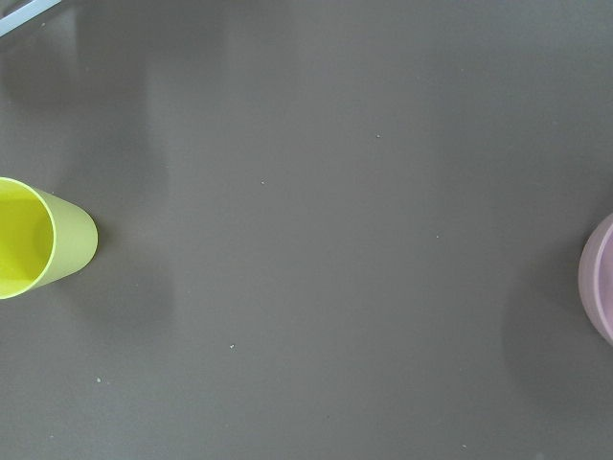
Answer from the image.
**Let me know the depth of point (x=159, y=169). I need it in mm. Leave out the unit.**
360

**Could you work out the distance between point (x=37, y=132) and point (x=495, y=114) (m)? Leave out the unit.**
0.372

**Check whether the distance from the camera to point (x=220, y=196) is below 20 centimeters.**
no

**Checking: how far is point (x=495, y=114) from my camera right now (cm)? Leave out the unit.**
36.5

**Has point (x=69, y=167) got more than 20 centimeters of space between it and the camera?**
yes

